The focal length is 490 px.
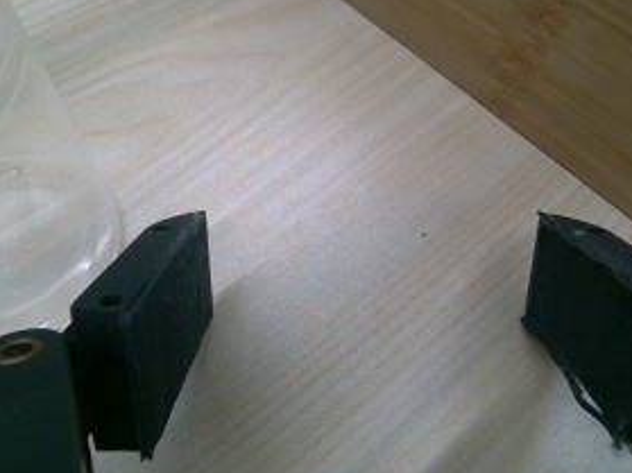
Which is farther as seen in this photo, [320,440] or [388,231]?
[388,231]

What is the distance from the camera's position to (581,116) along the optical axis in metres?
0.11

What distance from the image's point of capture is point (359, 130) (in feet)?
0.42

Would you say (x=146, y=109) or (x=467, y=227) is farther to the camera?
(x=146, y=109)

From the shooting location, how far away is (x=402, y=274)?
0.11 m

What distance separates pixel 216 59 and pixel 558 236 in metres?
0.11

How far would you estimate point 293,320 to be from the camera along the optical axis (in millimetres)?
106

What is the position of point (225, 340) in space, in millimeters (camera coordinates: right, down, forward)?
(-19, 22, 105)

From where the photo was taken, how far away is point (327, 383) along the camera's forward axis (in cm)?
10.0

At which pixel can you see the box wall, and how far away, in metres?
(621,53), 0.093 metres

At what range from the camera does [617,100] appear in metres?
0.10

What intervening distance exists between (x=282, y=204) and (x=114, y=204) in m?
0.04

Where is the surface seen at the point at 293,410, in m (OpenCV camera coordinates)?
(-0.004, 0.034, 0.098)

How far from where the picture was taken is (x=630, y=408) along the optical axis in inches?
2.63

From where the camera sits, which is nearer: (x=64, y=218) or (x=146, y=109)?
(x=64, y=218)

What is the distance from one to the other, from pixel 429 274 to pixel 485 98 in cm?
5.3

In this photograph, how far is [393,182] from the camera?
0.398ft

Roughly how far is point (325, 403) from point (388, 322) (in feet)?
0.07
